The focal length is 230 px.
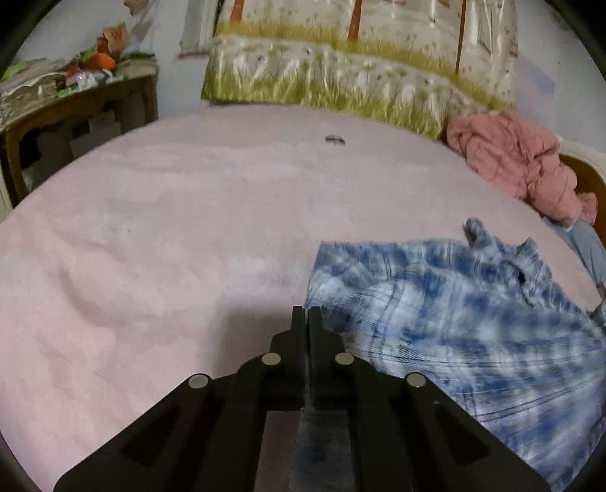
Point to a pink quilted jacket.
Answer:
(519,163)

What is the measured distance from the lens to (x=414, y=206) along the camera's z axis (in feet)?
1.041

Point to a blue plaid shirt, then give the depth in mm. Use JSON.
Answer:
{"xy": [474, 326], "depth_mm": 148}

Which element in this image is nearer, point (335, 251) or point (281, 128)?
point (335, 251)

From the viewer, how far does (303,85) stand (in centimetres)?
85.6

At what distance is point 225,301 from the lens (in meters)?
0.158

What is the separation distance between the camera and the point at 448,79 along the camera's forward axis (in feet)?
2.171

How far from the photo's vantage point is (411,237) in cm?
25.0

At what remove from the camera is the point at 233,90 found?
0.814 metres

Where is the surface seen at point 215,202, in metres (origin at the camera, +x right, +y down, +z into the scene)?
(-0.098, -0.058, 0.252)

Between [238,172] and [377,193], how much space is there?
0.206 meters

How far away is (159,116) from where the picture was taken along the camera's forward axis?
40.69 inches

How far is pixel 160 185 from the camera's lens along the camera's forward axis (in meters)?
0.270

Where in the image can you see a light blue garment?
(585, 242)

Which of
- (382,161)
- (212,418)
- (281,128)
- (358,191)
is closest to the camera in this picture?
(212,418)

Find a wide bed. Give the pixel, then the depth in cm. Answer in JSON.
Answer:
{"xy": [182, 235], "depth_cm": 20.3}

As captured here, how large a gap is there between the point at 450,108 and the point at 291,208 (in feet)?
3.538

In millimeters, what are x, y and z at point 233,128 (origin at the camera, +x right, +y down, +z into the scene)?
(-173, -321, 523)

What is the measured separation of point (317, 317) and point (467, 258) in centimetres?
19.9

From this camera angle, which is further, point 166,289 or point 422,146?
point 422,146

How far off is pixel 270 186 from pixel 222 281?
0.167 meters
